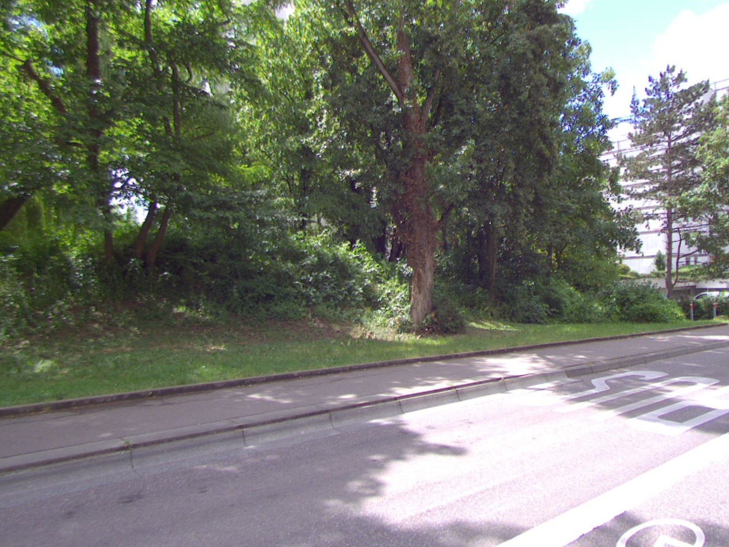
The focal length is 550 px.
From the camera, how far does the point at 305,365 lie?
8181mm

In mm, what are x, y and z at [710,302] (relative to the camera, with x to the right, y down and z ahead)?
(16030, 1289, 24456)

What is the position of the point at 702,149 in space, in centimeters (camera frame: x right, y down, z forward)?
(1488, -525, 2331)

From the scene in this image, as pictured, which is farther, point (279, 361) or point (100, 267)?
point (100, 267)

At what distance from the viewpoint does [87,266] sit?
511 inches

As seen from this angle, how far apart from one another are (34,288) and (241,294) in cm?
431

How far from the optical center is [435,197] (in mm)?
12823

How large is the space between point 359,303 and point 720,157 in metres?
17.8

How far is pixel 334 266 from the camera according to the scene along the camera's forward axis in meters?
15.6

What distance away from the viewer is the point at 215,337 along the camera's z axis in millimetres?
11437

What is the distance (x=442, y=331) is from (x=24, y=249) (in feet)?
32.8

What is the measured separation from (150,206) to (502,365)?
9.60 metres

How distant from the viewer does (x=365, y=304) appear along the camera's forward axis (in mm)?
15002

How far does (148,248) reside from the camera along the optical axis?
1432 cm

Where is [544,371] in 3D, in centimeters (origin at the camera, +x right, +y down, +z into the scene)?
(278, 146, 826)

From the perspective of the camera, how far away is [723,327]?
16162 mm

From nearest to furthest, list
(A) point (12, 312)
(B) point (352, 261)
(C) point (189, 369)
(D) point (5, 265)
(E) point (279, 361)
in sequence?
(C) point (189, 369) → (E) point (279, 361) → (A) point (12, 312) → (D) point (5, 265) → (B) point (352, 261)

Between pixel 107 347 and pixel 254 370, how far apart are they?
396 cm

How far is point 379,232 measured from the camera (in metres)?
26.8

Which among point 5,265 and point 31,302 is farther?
point 5,265

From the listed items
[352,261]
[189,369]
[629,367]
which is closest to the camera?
[189,369]

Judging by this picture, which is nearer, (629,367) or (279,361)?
(279,361)

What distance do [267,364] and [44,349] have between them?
429 cm
